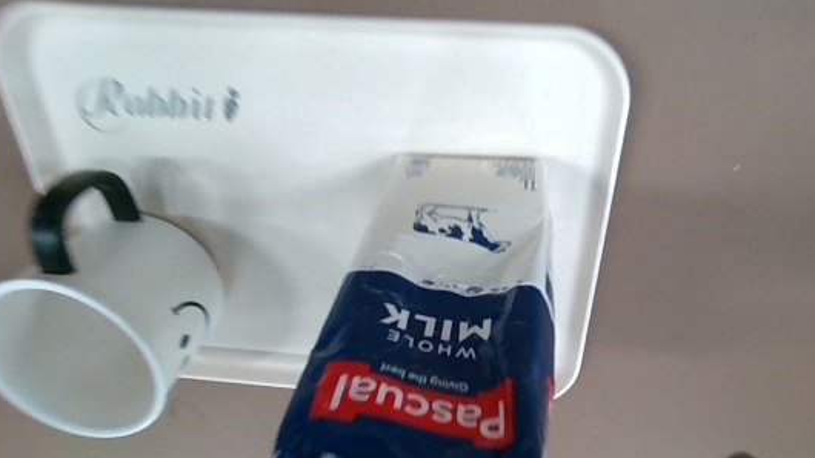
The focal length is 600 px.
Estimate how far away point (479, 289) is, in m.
0.205
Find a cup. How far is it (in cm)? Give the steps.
Pixel: (86, 337)
Edge pixels: (27, 413), (158, 220)
Apparent size = √((158 − 27)² + (413 − 220)²) = 233 px
Real size ≈ 11.8 cm
Distance from the camera = focal length × real size ÷ apparent size = 600 × 11.8 ÷ 233 = 30.4 cm
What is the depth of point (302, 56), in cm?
28.4
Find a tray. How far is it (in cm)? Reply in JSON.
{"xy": [254, 129], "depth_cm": 30.7}
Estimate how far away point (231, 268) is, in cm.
35.3
